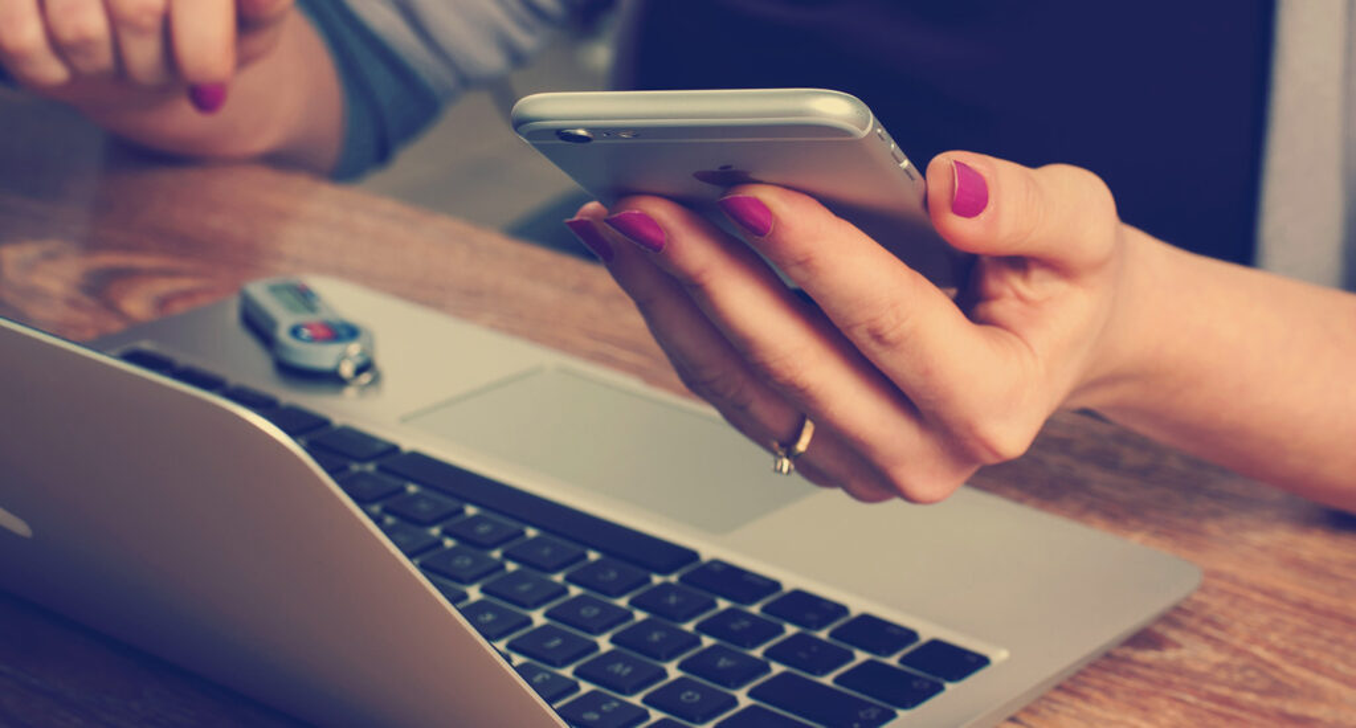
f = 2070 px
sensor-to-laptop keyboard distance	0.555 m.
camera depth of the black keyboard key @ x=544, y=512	0.596 m.
